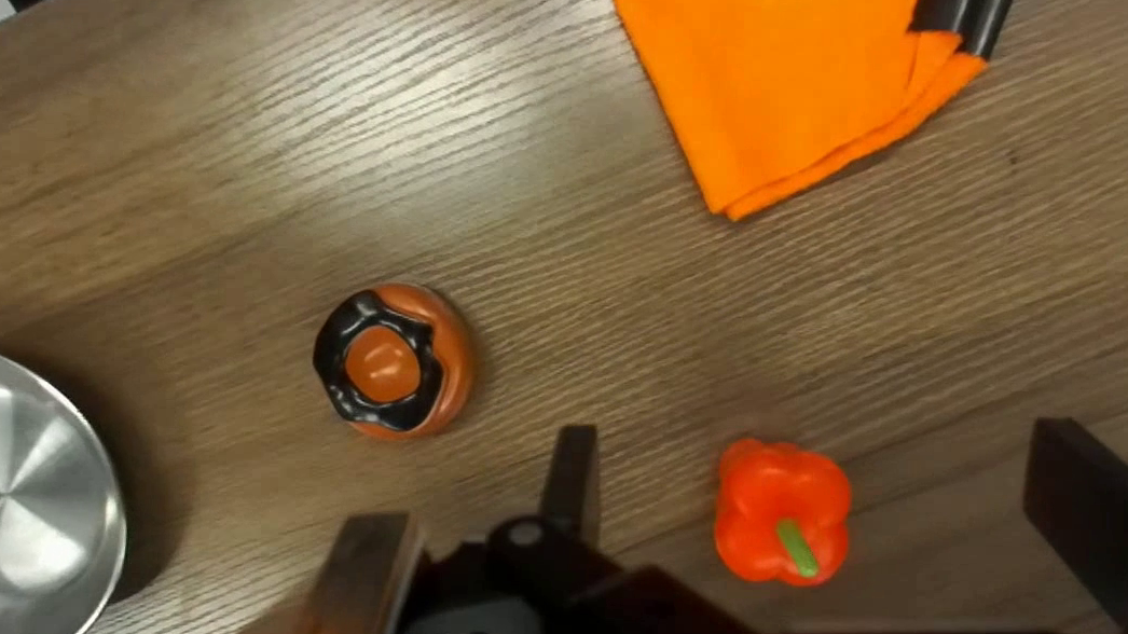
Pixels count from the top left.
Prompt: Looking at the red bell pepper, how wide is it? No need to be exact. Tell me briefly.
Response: Approximately 2 in.

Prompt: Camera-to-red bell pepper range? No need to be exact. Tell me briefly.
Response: Its depth is about 11 in.

